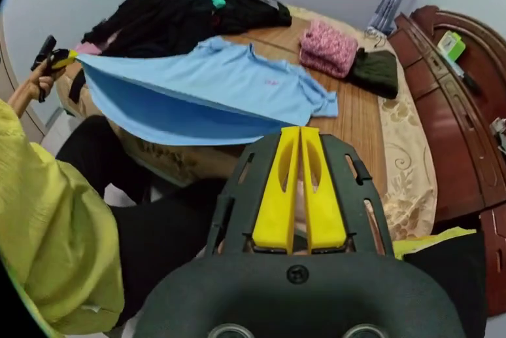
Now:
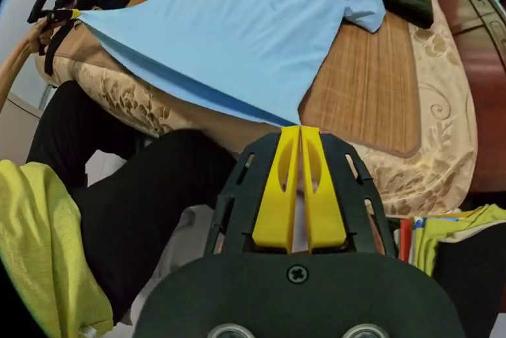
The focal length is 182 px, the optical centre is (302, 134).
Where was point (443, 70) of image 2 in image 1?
[405, 131]
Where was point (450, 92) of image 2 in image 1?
[410, 147]
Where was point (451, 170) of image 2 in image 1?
[414, 206]
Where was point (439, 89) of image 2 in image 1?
[401, 146]
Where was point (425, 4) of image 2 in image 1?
[391, 79]
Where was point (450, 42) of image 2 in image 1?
[412, 107]
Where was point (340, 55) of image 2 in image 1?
[322, 128]
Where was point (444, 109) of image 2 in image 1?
[405, 161]
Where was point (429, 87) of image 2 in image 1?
[393, 146]
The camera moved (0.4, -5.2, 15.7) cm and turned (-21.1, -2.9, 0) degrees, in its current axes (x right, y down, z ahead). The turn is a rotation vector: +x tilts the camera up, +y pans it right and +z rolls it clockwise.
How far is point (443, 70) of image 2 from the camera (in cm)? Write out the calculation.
In image 1: (405, 131)
Lens distortion: too large to triangulate
Depth ≈ 47.8 cm
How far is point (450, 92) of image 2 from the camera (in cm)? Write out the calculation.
In image 1: (410, 147)
Lens distortion: too large to triangulate
Depth ≈ 44.3 cm
